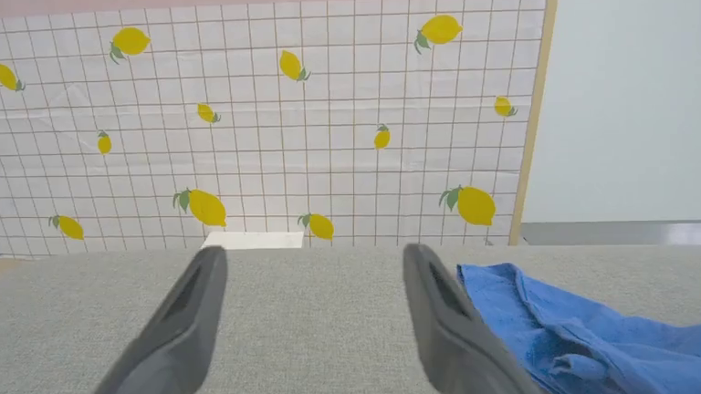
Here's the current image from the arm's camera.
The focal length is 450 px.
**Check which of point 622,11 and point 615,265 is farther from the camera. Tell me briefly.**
That's point 622,11.

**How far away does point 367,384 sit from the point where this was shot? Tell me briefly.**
279 millimeters from the camera.

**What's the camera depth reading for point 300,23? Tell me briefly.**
I'd estimate 841 millimeters.

